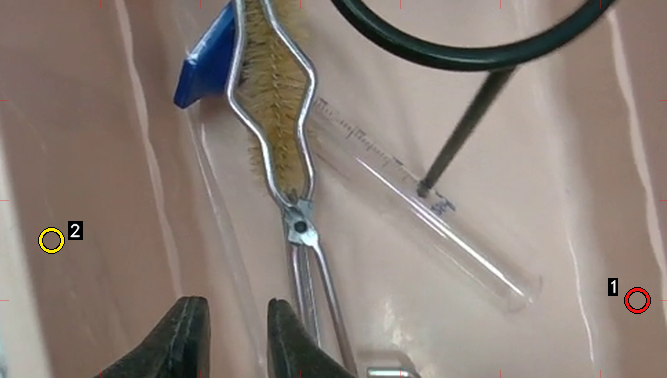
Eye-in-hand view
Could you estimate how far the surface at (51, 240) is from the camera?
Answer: I'd estimate 14.1 cm.
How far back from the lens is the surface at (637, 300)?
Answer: Somewhere near 24.8 cm.
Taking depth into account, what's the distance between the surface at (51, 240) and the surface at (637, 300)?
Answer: Estimated: 21.9 cm.
